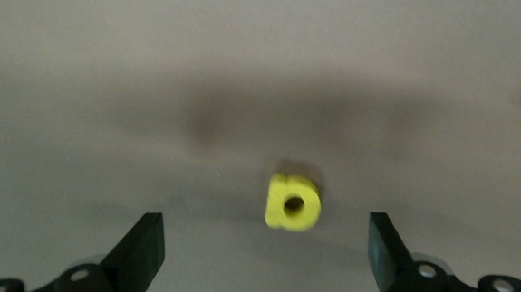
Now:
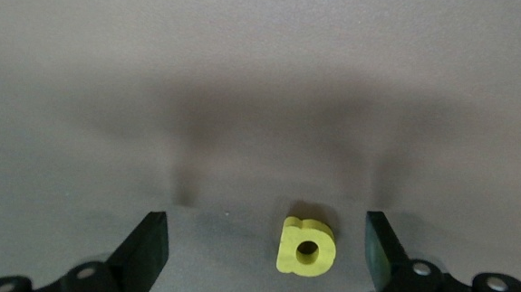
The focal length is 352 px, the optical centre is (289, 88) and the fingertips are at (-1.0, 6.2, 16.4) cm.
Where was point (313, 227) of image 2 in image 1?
[299, 182]
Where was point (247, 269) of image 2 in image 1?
[239, 225]
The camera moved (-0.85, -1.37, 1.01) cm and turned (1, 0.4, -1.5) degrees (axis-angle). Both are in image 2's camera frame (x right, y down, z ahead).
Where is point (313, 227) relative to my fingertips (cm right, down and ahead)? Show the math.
Match in image 1: (299, 182)
Lens distortion: small
Corrected for the turn = (299, 182) rotated by (-1, -0.4, 1.5) degrees = (294, 189)
Shift in y = 189 - 227 = -38 px
Pixels from centre = 189 - 88 = 101 px
Depth = (focal length × move down - pixels from centre × move ahead) / shift = (352 × (-1.37) - 101 × 1.01) / (-38) = (-482.24 - 102.01) / (-38) = -584.25 / (-38) = 15.4 cm
Right of the camera = (x - centre x) × depth / focal length = (313 - 289) × 15.4 / 352 = 1.1 cm
Down from the camera = (y - centre y) × depth / focal length = (227 - 88) × 15.4 / 352 = 6.1 cm
Offset = (right, down, depth) - fingertips = (1.1, 6.1, 15.4) - (-1.0, 6.2, 16.4) = (2.1, -0.1, -1.0) cm
Between the fingers? maybe
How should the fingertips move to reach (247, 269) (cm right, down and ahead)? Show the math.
Match in image 1: (239, 225)
Lens distortion: small
Corrected for the turn = (239, 225) rotated by (-1, -0.4, 1.5) degrees = (232, 231)
Shift in y = 231 - 269 = -38 px
Pixels from centre = 231 - 88 = 143 px
Depth = (focal length × move down - pixels from centre × move ahead) / shift = (352 × (-1.37) - 143 × 1.01) / (-38) = (-482.24 - 144.43) / (-38) = -626.67 / (-38) = 16.5 cm
Right of the camera = (x - centre x) × depth / focal length = (247 - 289) × 16.5 / 352 = -2.0 cm
Down from the camera = (y - centre y) × depth / focal length = (269 - 88) × 16.5 / 352 = 8.5 cm
Offset = (right, down, depth) - fingertips = (-2.0, 8.5, 16.5) - (-1.0, 6.2, 16.4) = (-1.0, 2.3, 0.1) cm
Between the fingers? no
